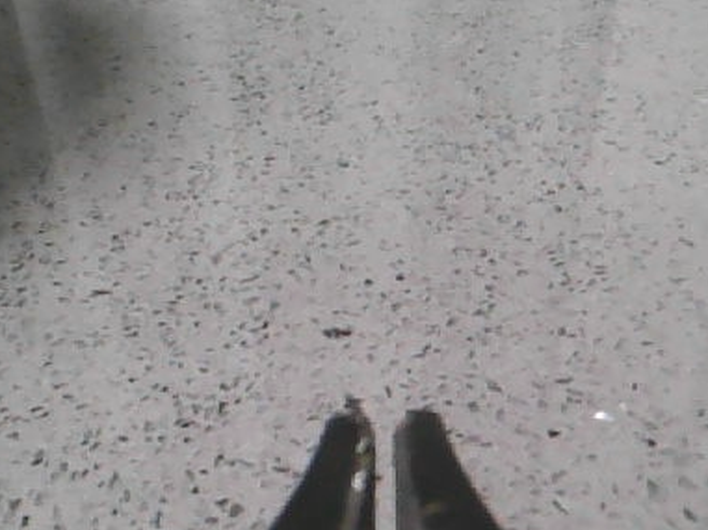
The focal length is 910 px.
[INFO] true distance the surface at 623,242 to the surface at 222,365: 3.8 in
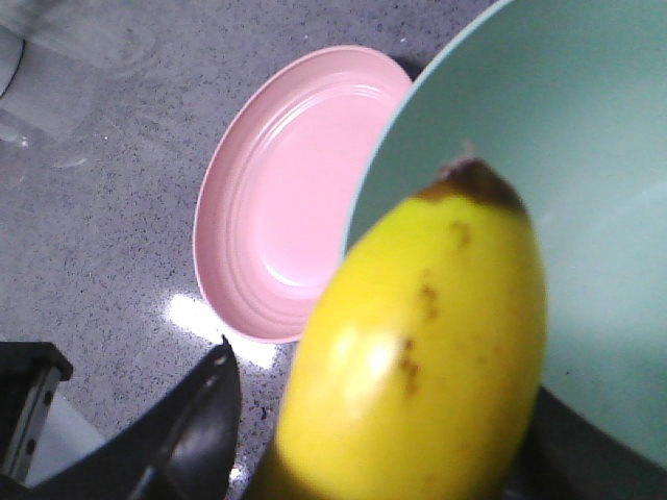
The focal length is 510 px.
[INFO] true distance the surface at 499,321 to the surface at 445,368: 0.4 in
